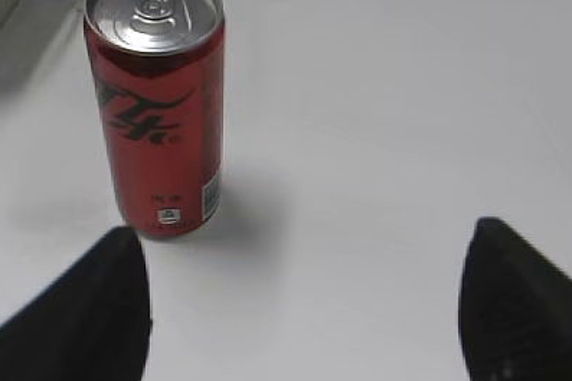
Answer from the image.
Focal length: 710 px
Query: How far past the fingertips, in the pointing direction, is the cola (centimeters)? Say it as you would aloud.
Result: seventeen centimetres
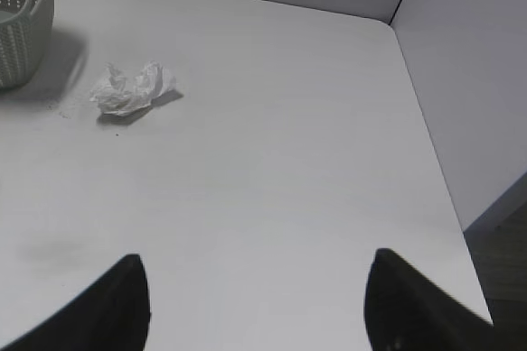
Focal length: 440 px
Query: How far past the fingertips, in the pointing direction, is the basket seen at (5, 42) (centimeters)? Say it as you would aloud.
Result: thirty-four centimetres
